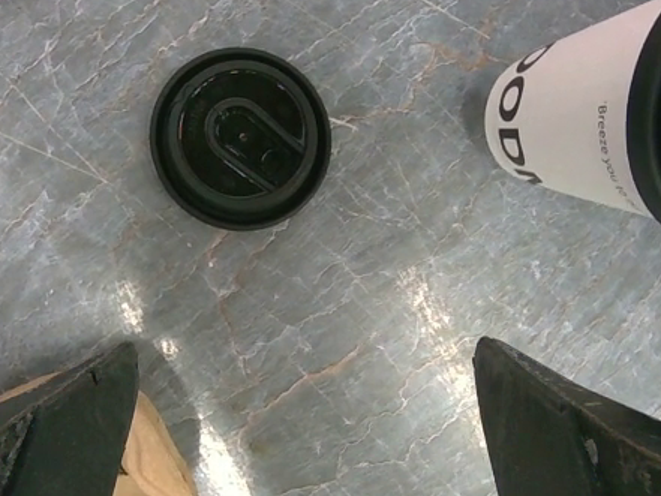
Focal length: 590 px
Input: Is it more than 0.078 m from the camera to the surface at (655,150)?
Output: yes
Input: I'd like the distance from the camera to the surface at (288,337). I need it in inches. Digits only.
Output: 12.1
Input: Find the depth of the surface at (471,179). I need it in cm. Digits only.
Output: 32.5
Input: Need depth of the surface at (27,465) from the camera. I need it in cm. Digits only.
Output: 8.8
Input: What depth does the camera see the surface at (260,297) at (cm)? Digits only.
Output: 30.3
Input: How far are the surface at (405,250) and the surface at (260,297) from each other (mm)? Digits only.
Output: 82
